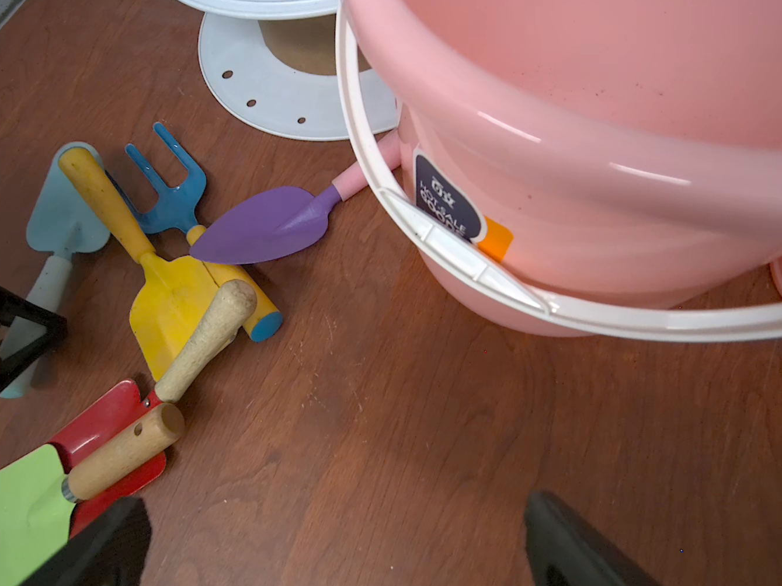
which object is closer to the fingertips, the purple trowel near (280, 221) or the pale-blue trowel near (66, 231)? just the name please.

the purple trowel

Does the gripper lie to the right of the large pink bucket near (657, 182) in the frame?

no

would the purple trowel near (280, 221) travel farther from the camera or closer to it on its way to the large pink bucket near (657, 182)?

closer

Hey, if I want the gripper to keep clear of the large pink bucket near (657, 182), should it head down or up in the picture?

down

